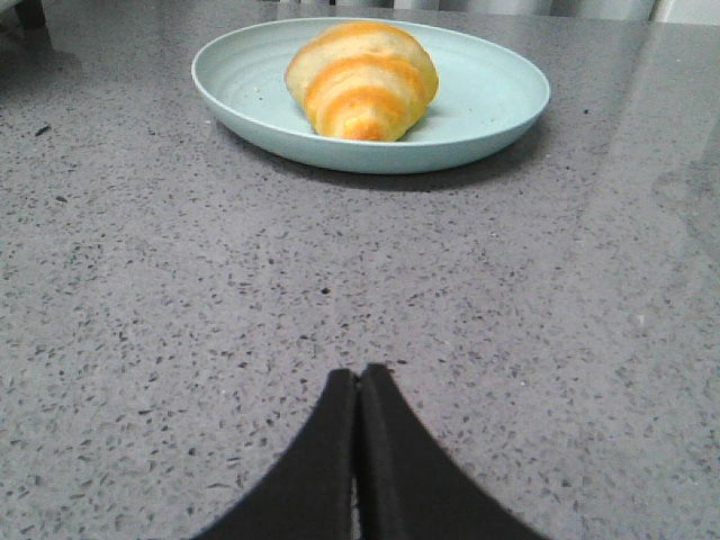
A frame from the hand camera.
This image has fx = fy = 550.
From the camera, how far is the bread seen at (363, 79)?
Seen from the camera, the bread seen at (363, 79) lies at a depth of 276 millimetres.
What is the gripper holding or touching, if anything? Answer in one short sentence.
The gripper isn't holding or touching anything.
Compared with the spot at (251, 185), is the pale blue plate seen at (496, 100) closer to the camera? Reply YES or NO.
NO
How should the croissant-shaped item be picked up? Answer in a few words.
Gently, by its sides, without squeezing hard.
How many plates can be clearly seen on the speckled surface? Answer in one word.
One
